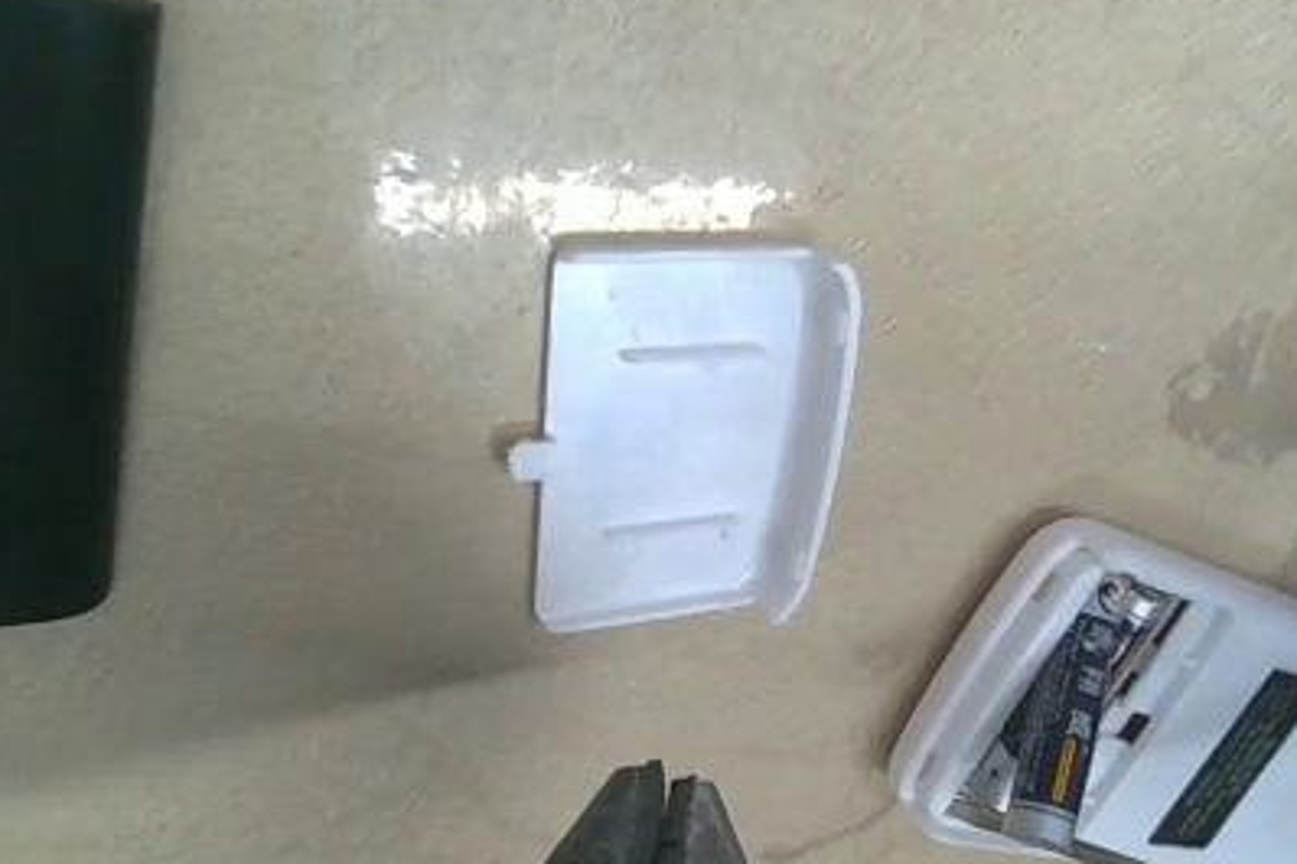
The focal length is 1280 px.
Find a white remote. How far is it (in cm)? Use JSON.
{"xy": [1200, 715], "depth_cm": 21.5}
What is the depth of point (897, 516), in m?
0.176
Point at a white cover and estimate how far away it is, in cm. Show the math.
Location: (682, 438)
Edge pixels: (536, 432), (845, 432)
Span in the image = 845 − 536 = 309 px
True span ≈ 3.8 cm
Depth = focal length × true span / span in the image = 1280 × 3.8 / 309 = 15.7 cm
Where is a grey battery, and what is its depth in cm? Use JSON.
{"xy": [1080, 722], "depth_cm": 19.6}
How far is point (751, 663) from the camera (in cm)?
18.0
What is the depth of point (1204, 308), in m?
0.179
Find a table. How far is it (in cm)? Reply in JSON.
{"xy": [1138, 57], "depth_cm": 15.2}
